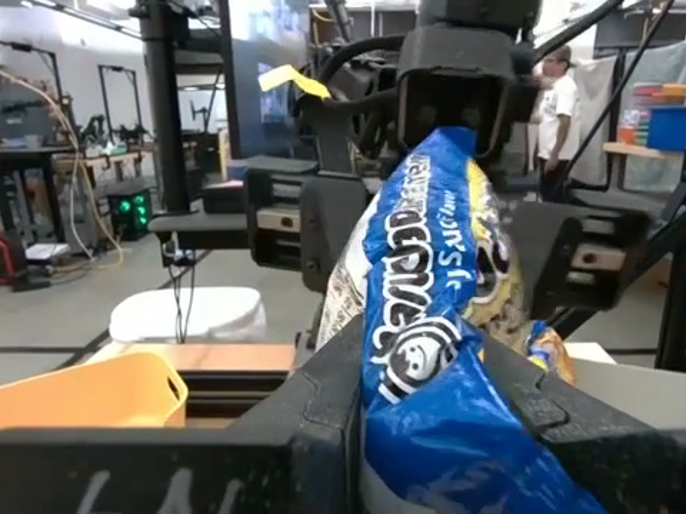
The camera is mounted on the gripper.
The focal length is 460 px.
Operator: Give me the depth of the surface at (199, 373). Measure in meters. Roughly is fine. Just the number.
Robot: 0.58
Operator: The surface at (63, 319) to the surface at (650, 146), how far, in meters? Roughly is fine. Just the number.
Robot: 3.35
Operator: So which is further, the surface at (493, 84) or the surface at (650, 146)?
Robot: surface at (650, 146)
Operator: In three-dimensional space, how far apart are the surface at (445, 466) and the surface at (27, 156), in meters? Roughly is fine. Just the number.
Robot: 4.44
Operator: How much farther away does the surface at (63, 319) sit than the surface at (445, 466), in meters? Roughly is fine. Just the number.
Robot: 2.77
